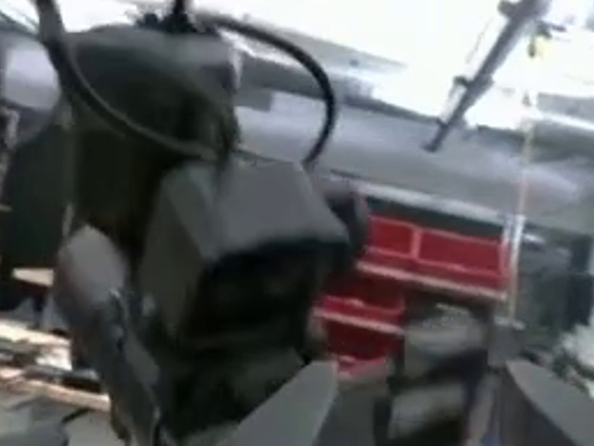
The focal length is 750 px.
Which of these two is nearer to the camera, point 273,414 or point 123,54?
point 273,414

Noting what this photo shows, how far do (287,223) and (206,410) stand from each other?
0.201 feet

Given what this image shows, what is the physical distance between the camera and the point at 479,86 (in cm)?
442.2

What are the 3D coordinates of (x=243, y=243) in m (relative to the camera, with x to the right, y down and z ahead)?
(-0.014, 0.006, 0.205)

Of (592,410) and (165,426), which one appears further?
(165,426)

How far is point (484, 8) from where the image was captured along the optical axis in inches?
156.52

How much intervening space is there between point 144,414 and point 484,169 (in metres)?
4.67

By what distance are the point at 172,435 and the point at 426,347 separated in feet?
0.31

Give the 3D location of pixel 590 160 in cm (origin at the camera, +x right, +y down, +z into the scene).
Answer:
(184.7, -39.2, 460.3)

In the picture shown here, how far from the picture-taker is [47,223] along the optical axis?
480.6cm

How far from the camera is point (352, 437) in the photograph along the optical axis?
0.22 meters

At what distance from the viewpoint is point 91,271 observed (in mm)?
278

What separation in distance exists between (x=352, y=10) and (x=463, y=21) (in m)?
0.74

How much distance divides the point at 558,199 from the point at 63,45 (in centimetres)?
466.3

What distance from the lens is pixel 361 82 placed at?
4786 mm

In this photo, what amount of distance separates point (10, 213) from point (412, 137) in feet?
8.44

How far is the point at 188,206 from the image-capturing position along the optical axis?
0.22 m

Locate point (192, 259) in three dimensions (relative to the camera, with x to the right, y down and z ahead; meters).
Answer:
(-0.028, 0.010, 0.208)

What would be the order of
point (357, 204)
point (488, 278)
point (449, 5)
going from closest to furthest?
point (357, 204)
point (449, 5)
point (488, 278)

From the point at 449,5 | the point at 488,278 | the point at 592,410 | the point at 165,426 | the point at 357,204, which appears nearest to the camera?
the point at 592,410

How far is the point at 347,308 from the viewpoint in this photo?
15.094 ft

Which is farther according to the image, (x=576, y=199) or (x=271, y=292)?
(x=576, y=199)

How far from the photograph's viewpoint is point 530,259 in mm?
4501
